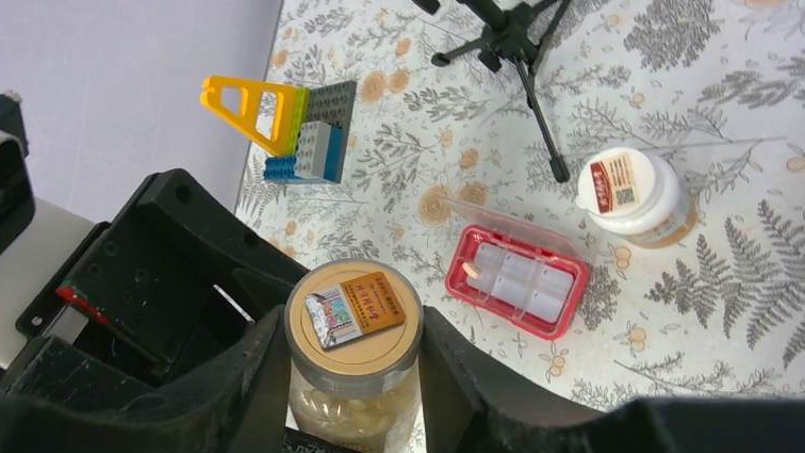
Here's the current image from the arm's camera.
Q: Is the pill bottle at (637, 199) right of the gripper or left of it?
A: Right
Q: the depth at the pill bottle at (637, 199)?
A: 24.3 cm
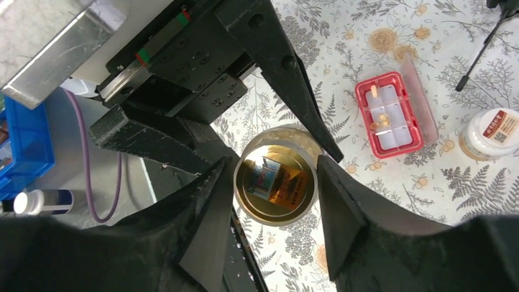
Q: Is the bottle at (491, 137) right of the gripper or left of it?
A: Right
Q: the depth at the bottle at (491, 137)?
A: 30.0 cm
